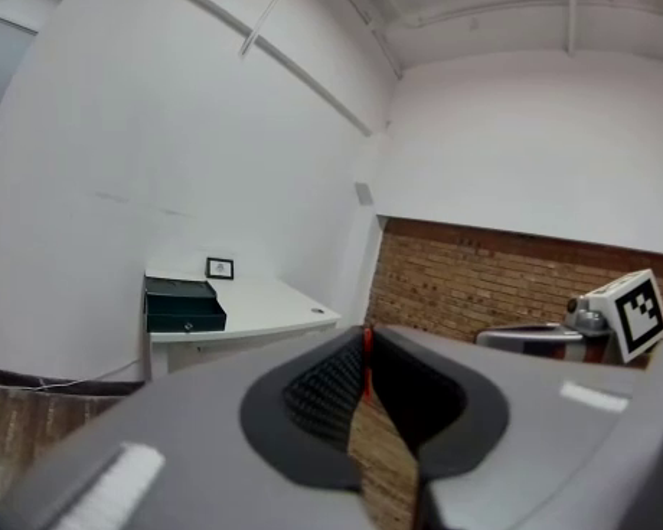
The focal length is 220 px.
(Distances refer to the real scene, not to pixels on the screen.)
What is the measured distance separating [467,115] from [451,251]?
1092mm

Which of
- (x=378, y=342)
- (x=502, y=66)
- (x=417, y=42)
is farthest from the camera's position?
(x=417, y=42)

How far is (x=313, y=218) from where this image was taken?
5.010 ft

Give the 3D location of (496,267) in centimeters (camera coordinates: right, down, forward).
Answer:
(111.7, 5.7, 124.7)

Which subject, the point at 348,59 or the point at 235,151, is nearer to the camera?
the point at 235,151

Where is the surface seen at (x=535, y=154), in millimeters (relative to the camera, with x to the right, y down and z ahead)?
(1328, -666, 924)

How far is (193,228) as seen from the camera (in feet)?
3.31

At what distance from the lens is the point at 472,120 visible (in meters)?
1.20

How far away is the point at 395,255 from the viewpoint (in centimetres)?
180.3

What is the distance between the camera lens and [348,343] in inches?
4.00

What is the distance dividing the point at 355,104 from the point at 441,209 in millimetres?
1073

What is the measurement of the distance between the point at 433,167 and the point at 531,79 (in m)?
1.12

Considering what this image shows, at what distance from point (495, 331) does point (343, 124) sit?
173.1cm

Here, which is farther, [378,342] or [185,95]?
[185,95]

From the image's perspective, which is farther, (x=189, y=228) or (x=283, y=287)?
(x=283, y=287)

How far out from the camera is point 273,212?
129.4 cm

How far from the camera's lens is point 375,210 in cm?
174.3

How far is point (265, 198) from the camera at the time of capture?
1232 millimetres

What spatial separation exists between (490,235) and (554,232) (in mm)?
433

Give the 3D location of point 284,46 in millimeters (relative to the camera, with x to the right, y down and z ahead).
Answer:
(-328, -1266, 887)

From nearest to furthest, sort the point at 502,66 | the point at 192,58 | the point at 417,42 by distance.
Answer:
the point at 192,58, the point at 502,66, the point at 417,42

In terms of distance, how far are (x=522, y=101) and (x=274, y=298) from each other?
2.13 meters

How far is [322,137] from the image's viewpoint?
136.4 cm
